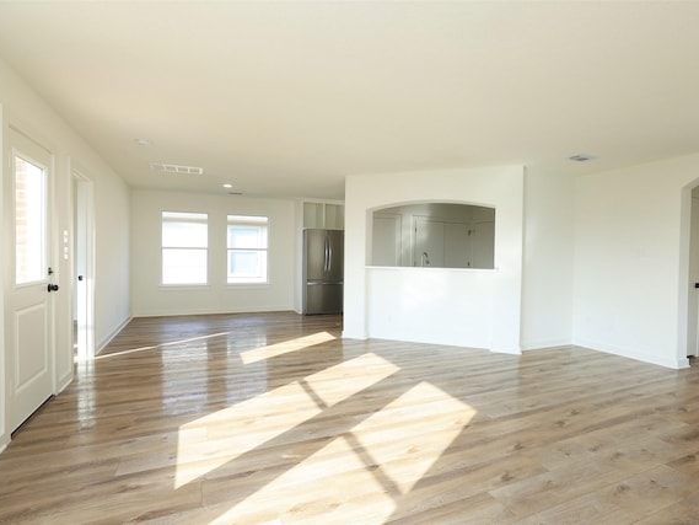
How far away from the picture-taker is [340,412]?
3.21m

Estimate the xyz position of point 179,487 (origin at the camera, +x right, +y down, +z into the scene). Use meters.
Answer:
(-0.93, 1.24, 2.18)

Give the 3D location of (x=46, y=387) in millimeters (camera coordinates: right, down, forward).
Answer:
(-2564, 1062, 3389)

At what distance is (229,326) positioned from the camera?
22.8 feet

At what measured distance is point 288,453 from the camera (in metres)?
2.56

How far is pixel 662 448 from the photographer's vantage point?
102 inches

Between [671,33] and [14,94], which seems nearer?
[671,33]

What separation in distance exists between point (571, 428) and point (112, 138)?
16.8 ft

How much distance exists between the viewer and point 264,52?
232 cm

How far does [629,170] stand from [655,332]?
211 cm

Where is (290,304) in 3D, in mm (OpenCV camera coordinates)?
(-1353, 969, 9031)

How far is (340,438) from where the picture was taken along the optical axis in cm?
276

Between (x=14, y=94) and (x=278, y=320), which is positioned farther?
(x=278, y=320)

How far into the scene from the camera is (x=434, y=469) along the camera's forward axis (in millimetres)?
2350

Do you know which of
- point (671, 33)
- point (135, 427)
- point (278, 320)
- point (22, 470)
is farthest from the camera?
point (278, 320)

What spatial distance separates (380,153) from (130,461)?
374 cm

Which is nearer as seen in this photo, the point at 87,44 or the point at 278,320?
the point at 87,44

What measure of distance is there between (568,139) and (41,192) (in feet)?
15.9

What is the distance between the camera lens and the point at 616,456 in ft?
8.16

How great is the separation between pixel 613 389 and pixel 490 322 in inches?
68.7

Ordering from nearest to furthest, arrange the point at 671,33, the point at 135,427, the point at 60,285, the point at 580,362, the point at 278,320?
the point at 671,33
the point at 135,427
the point at 60,285
the point at 580,362
the point at 278,320

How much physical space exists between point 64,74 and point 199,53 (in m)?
1.11

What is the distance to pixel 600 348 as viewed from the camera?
5.32 metres
